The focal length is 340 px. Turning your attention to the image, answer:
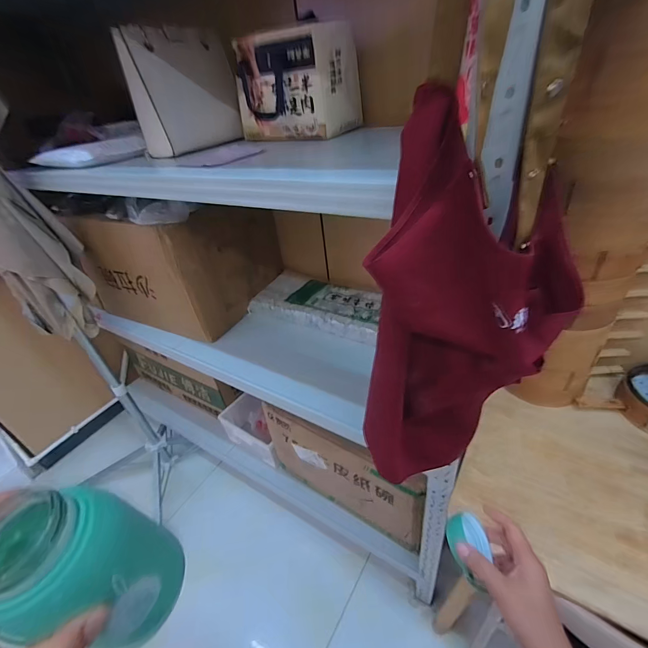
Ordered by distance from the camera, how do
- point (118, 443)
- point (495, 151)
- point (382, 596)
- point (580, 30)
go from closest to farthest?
point (580, 30) → point (495, 151) → point (382, 596) → point (118, 443)

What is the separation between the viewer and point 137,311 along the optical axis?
46.31 inches

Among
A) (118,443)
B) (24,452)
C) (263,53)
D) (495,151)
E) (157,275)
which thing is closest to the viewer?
(495,151)

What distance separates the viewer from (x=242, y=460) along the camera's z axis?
146.9 cm

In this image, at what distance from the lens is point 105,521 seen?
204 millimetres

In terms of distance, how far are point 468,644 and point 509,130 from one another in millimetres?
1318

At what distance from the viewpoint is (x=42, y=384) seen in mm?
1736

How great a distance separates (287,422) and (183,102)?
904 millimetres

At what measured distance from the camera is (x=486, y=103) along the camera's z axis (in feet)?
0.967

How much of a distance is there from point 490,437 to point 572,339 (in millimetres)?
271

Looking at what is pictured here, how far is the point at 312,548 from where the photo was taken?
1305mm

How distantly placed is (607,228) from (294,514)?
1372 mm

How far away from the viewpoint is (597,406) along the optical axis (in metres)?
0.805

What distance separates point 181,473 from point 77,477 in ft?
2.063

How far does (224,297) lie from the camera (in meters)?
1.086

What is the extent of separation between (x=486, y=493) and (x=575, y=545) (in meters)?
0.150

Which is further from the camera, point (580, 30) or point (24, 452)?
point (24, 452)

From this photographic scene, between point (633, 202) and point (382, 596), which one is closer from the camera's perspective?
point (633, 202)

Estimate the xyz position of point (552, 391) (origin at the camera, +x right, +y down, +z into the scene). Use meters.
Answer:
(0.526, 0.156, 0.782)

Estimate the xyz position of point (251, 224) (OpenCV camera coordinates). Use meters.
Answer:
(-0.246, -0.341, 1.162)

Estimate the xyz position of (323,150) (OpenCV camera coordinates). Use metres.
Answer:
(-0.001, -0.458, 0.897)

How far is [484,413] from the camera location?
0.819 metres

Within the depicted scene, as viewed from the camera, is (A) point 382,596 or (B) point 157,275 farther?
(A) point 382,596
